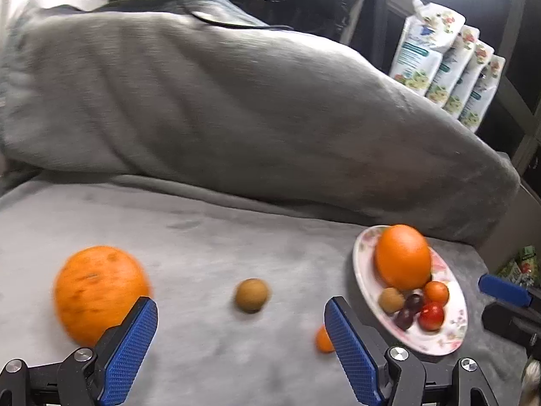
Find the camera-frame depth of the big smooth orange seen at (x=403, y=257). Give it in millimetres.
240 millimetres.
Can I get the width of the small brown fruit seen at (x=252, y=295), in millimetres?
26 millimetres.
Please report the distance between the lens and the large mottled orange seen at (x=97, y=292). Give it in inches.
5.6 inches.
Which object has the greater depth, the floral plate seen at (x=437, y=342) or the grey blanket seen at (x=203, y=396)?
The floral plate.
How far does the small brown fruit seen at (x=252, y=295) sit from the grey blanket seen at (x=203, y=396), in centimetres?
8.7 centimetres.
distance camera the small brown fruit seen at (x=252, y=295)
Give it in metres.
0.206 metres.
